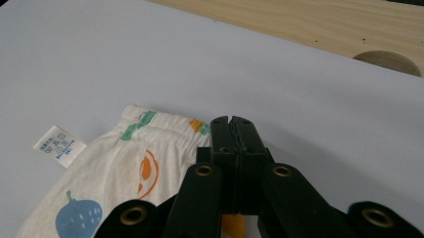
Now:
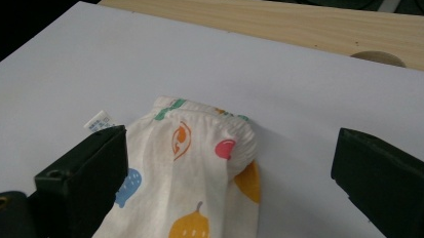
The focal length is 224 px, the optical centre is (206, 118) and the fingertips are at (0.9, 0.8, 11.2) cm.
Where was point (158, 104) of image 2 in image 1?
[126, 116]
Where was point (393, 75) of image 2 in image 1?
[402, 85]
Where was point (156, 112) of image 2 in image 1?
[123, 128]
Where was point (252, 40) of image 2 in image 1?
[241, 32]
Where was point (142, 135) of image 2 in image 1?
[106, 158]
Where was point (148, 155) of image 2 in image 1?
[109, 186]
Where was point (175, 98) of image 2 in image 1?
[144, 110]
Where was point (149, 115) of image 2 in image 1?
[114, 132]
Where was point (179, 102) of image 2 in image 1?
[148, 115]
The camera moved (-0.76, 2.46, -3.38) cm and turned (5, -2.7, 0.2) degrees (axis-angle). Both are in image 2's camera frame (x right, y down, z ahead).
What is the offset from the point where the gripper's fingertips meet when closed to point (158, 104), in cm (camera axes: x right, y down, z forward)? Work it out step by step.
Match in image 1: (126, 116)
Lens distortion: small
Without the rotation = (126, 116) rotated by (-5, 2.7, -0.2) degrees = (138, 136)
Parallax in y = 136 - 104 = 32 px
Pixels from centre = 136 - 118 = 18 px
Depth = (focal length * move down - pixels from centre * move ahead) / parallax = (224 * 2.46 - 18 * (-3.38)) / 32 = (551.04 - (-60.84)) / 32 = 611.88 / 32 = 19.1 cm
Right of the camera = (x - centre x) * depth / focal length = (158 - 206) * 19.1 / 224 = -4.1 cm
Down from the camera = (y - centre y) * depth / focal length = (104 - 118) * 19.1 / 224 = -1.2 cm
Offset = (right, down, depth) - fingertips = (-4.1, -1.2, 19.1) - (0.9, 0.8, 11.2) = (-5.0, -2.0, 7.9) cm
Between the fingers? no
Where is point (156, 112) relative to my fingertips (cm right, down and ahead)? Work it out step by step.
Match in image 1: (123, 128)
Lens distortion: small
Without the rotation = (123, 128) rotated by (-5, 2.7, -0.2) degrees = (134, 148)
Parallax in y = 148 - 112 = 36 px
Pixels from centre = 148 - 118 = 30 px
Depth = (focal length * move down - pixels from centre * move ahead) / parallax = (224 * 2.46 - 30 * (-3.38)) / 36 = (551.04 - (-101.4)) / 36 = 652.44 / 36 = 18.1 cm
Right of the camera = (x - centre x) * depth / focal length = (156 - 206) * 18.1 / 224 = -4.0 cm
Down from the camera = (y - centre y) * depth / focal length = (112 - 118) * 18.1 / 224 = -0.5 cm
Offset = (right, down, depth) - fingertips = (-4.0, -0.5, 18.1) - (0.9, 0.8, 11.2) = (-4.9, -1.3, 6.9) cm
Between the fingers? no
